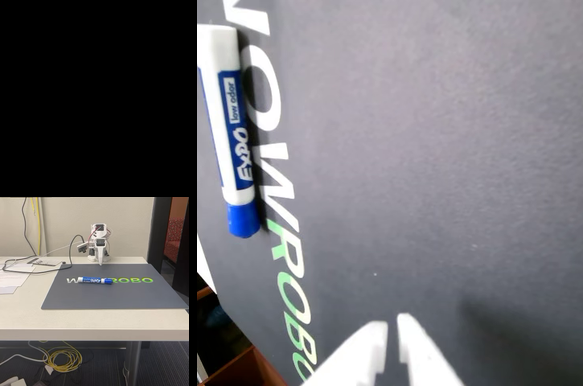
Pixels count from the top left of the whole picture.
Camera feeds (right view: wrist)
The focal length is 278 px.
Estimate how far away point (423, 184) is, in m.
0.089
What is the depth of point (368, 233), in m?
0.116
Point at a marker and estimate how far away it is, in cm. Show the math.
Pixel: (229, 132)
Edge pixels: (213, 24), (248, 237)
Size in pixels = √((248 − 213)² + (237 − 24)²) = 216 px
Physical size ≈ 11.7 cm
Depth = focal length × physical size / size in pixels = 278 × 11.7 / 216 = 15.1 cm
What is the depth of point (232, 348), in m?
1.473
